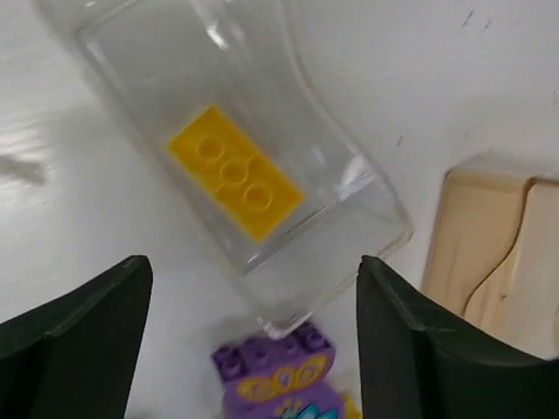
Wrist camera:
> Is it the surface at (75, 374) or the surface at (253, 266) that's farther from the camera?
the surface at (253, 266)
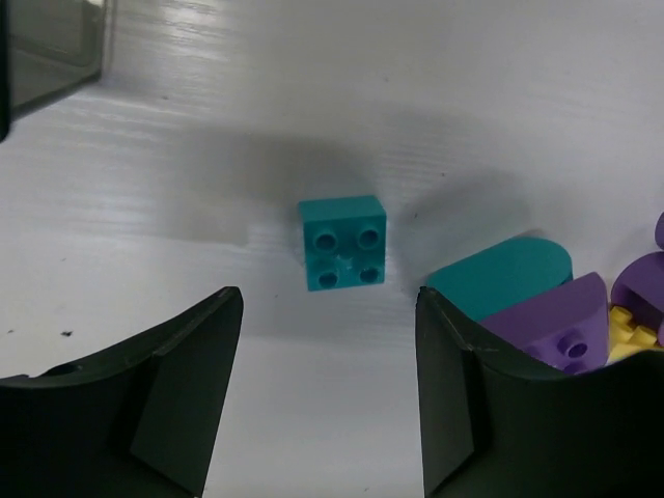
> Is it the small teal brick near (341, 241) or the surface at (633, 223) that's farther from the camera?
the surface at (633, 223)
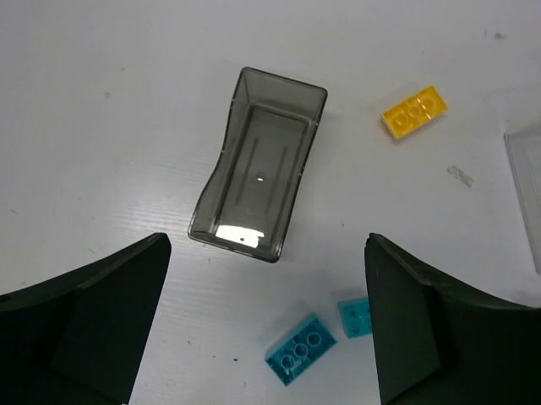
> Is it the surface at (232, 48) or the small teal brick near (355, 317) that's farther from the camera?
the surface at (232, 48)
